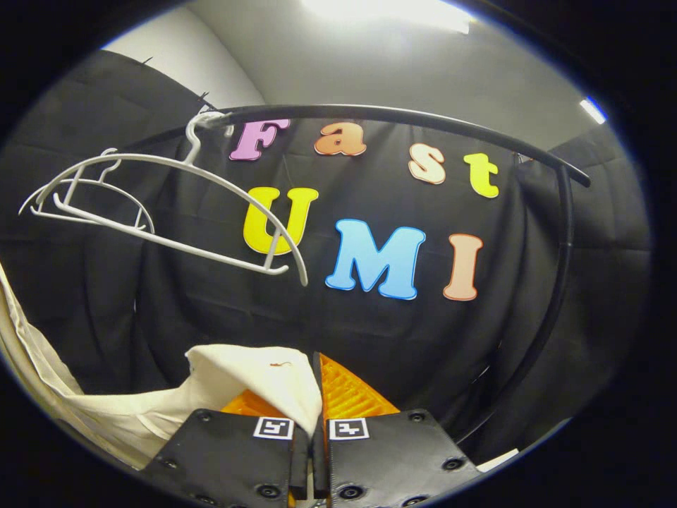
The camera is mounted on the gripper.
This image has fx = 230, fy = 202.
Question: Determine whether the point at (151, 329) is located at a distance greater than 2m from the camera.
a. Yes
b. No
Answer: b

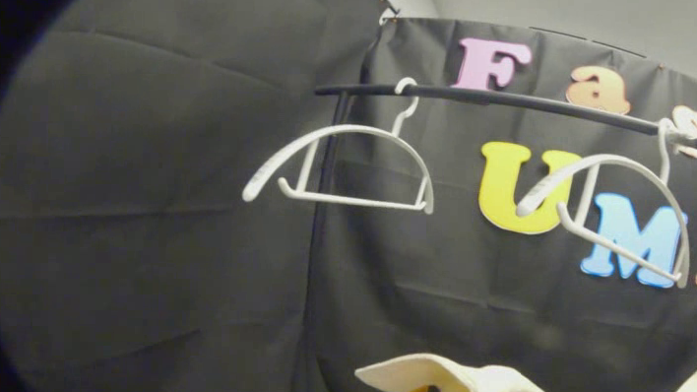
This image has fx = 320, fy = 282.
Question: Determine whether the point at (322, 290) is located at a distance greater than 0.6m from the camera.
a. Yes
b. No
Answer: a

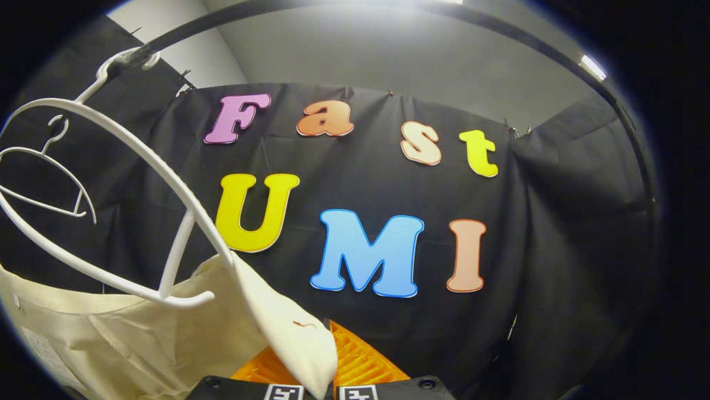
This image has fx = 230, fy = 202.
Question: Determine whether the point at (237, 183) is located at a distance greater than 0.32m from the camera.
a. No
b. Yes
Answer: b

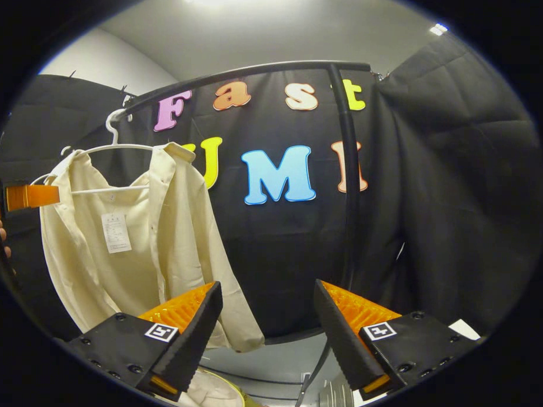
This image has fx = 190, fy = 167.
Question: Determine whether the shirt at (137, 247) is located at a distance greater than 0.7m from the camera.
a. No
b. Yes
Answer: a

